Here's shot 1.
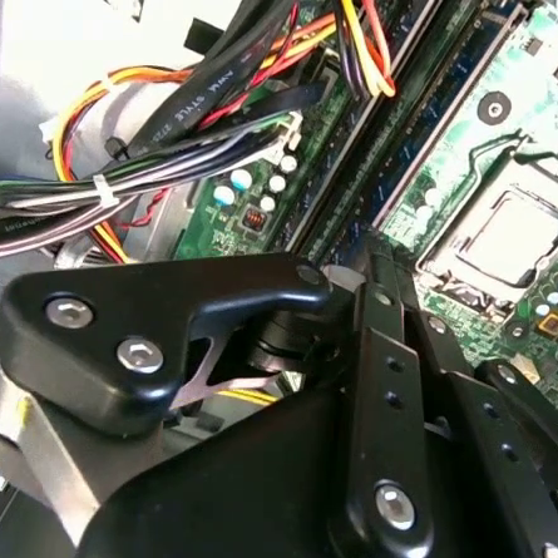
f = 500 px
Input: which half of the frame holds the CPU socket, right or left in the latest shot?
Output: right
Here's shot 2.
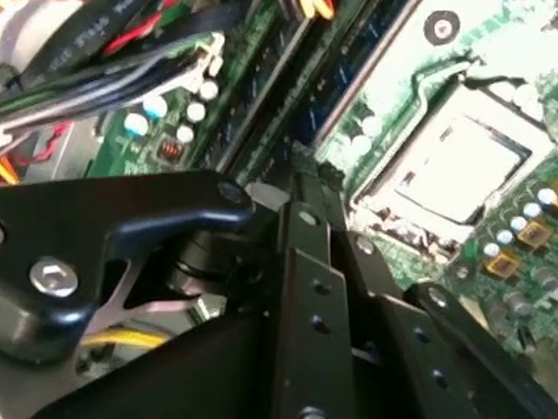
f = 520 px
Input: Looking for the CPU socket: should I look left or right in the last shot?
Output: right
